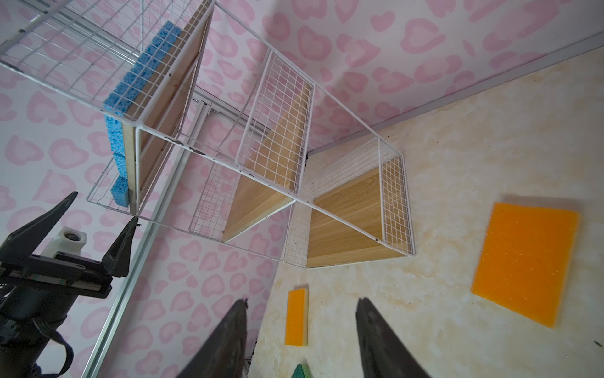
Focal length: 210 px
Q1. If a cloth is pulled across the picture starting from the right edge, which gets covered first: the blue sponge at pixel (x=120, y=186) or the orange sponge at pixel (x=523, y=265)?
A1. The orange sponge.

Q2. If the orange sponge at pixel (x=523, y=265) and the blue sponge at pixel (x=120, y=186) were both pushed rightward across the camera's view, which of the orange sponge at pixel (x=523, y=265) or the blue sponge at pixel (x=120, y=186) would be in the lead?
A2. The orange sponge.

